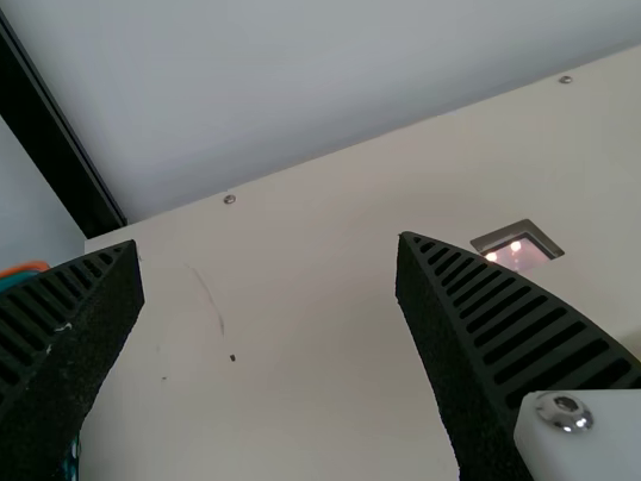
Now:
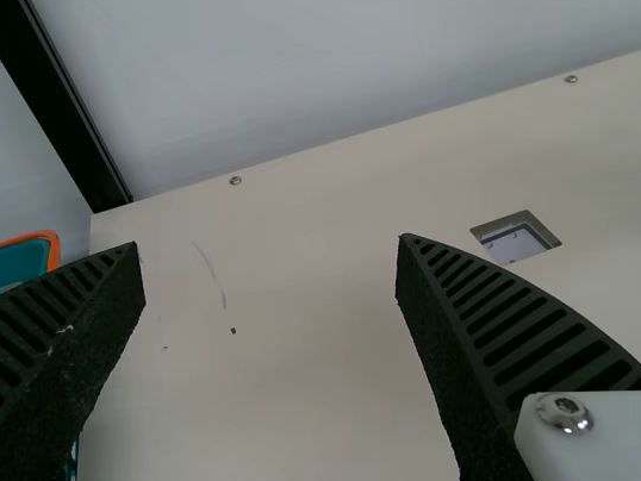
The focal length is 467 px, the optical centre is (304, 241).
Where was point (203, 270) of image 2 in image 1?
[199, 294]
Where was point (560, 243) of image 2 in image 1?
[563, 252]
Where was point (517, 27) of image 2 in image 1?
[509, 30]
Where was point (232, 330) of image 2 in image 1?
[229, 355]
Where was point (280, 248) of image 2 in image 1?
[277, 267]
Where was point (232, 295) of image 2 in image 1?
[230, 319]
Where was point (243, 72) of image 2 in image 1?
[232, 88]
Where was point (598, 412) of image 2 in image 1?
on the gripper
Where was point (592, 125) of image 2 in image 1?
[590, 127]
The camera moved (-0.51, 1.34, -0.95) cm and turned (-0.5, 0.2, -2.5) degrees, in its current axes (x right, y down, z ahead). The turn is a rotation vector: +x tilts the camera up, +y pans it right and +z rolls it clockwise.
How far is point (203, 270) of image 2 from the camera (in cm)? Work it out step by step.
In image 1: (199, 294)
Lens distortion: small
With the camera's turn undone = (199, 294) rotated by (0.5, -0.2, 2.5) degrees = (195, 285)
Parallax in y = 285 - 270 = 15 px
Pixels from centre = 285 - 241 = 44 px
Depth = (focal length * move down - pixels from centre * move ahead) / parallax = (467 * 1.34 - 44 * (-0.95)) / 15 = (625.78 - (-41.8)) / 15 = 667.58 / 15 = 44.5 cm
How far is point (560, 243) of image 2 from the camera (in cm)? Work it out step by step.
In image 1: (563, 252)
Lens distortion: small
With the camera's turn undone = (563, 252) rotated by (0.5, -0.2, 2.5) degrees = (560, 259)
Parallax in y = 259 - 243 = 16 px
Pixels from centre = 259 - 241 = 18 px
Depth = (focal length * move down - pixels from centre * move ahead) / parallax = (467 * 1.34 - 18 * (-0.95)) / 16 = (625.78 - (-17.1)) / 16 = 642.88 / 16 = 40.2 cm
